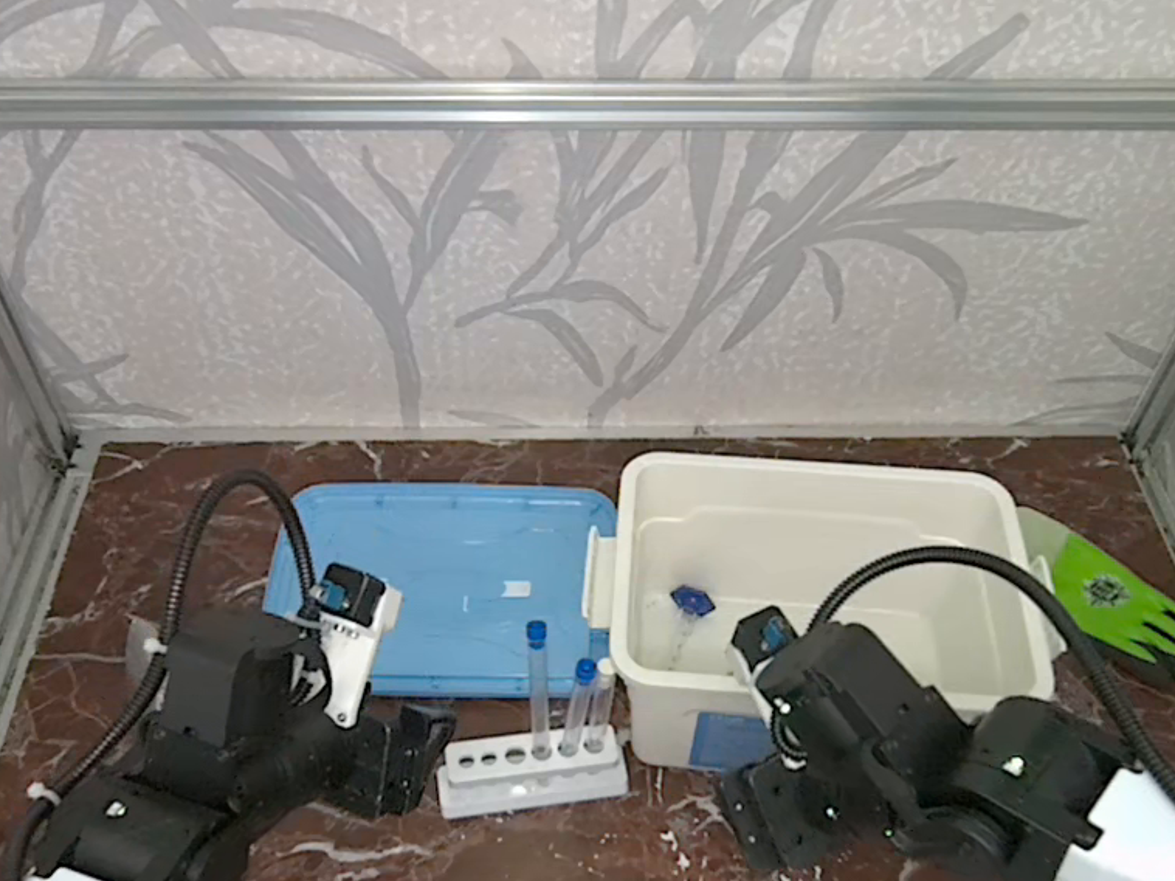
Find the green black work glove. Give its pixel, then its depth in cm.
(1101, 597), 109.4 cm
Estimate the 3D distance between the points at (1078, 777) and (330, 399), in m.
0.93
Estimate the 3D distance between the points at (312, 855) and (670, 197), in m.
0.67
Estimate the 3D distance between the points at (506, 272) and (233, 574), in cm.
40.6
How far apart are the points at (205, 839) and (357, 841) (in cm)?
39.8
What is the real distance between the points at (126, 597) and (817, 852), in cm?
73.2
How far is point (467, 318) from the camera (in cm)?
118.1
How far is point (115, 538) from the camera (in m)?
1.16
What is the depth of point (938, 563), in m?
0.66
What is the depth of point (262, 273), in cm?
113.3
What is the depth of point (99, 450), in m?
1.25
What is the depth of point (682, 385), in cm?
125.1
